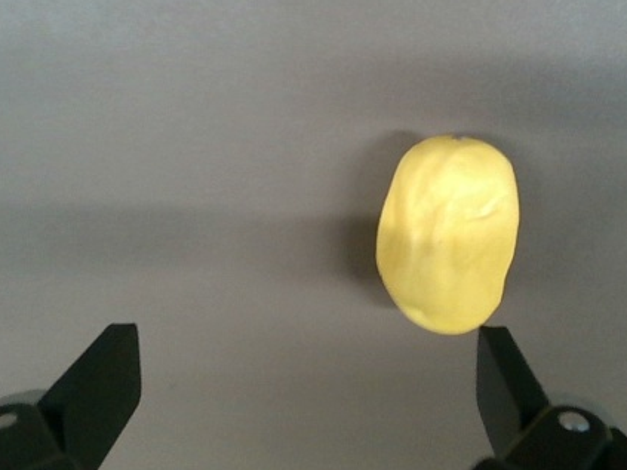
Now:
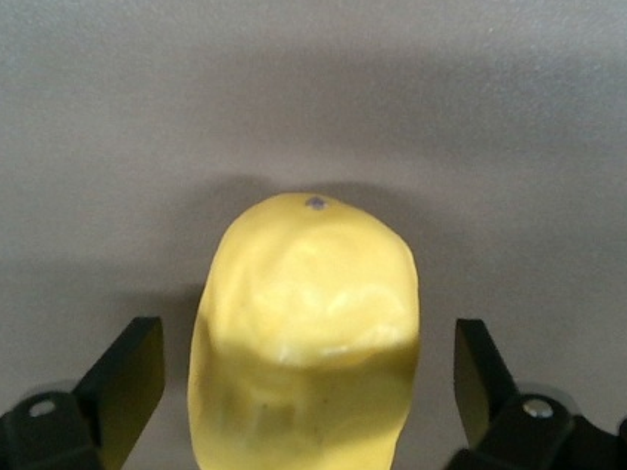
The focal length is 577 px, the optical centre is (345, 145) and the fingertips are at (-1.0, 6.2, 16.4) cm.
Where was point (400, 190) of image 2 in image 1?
[506, 138]
